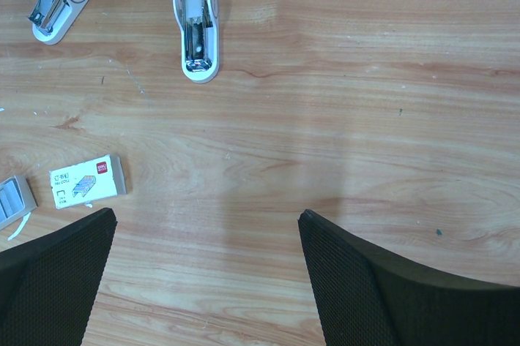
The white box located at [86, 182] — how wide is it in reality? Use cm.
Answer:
3.0 cm
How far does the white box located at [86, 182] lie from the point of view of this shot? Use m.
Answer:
0.240 m
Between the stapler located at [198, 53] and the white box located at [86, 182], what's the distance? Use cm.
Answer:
12.8 cm
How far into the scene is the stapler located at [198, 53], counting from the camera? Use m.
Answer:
0.225 m
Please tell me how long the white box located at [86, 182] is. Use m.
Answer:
0.058 m
